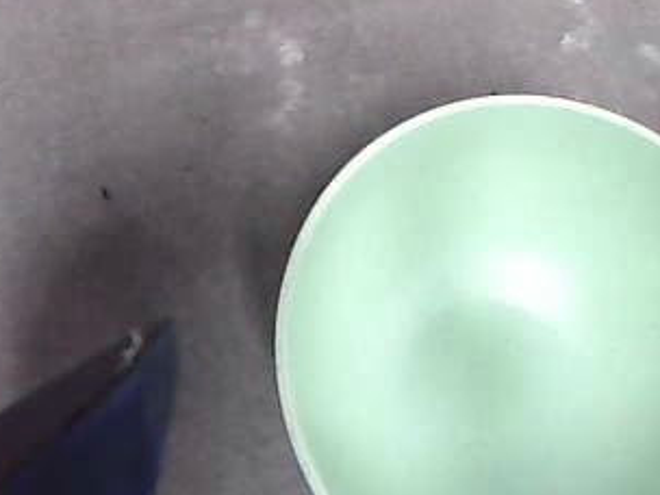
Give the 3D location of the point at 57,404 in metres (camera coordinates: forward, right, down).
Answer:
(0.094, -0.024, 0.014)

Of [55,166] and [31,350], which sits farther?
[55,166]

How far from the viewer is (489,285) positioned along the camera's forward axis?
337 mm

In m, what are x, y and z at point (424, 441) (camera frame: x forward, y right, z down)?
(0.122, 0.012, 0.023)

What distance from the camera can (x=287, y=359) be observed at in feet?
0.842

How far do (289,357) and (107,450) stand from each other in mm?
162

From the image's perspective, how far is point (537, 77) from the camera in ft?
1.254

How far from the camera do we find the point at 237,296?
1.112ft

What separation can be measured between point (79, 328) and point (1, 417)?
245 millimetres

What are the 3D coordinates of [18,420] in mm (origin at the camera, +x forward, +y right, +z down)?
(91, -27, 15)

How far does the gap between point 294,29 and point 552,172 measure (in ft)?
0.407

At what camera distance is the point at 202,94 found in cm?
36.4

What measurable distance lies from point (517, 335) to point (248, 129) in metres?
0.122

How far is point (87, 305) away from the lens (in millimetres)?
333

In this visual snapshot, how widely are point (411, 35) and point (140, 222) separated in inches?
5.01

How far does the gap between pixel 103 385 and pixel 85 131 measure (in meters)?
0.270

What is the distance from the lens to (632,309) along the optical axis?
323 millimetres

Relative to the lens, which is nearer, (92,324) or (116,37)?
(92,324)

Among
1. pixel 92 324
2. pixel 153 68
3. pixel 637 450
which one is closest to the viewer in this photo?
pixel 637 450

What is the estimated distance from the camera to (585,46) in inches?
15.36

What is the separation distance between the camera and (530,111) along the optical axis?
0.956 feet

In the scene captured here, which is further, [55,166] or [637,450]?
[55,166]

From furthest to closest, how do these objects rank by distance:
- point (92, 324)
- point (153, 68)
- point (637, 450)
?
point (153, 68) → point (92, 324) → point (637, 450)
